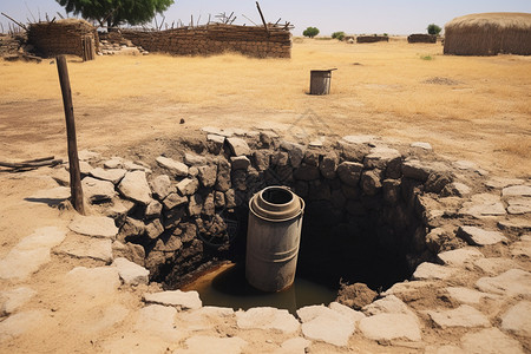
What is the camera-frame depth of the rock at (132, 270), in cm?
291.8
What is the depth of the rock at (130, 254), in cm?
370.8
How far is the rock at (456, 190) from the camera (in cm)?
426.6
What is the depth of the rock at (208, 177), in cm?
510.0
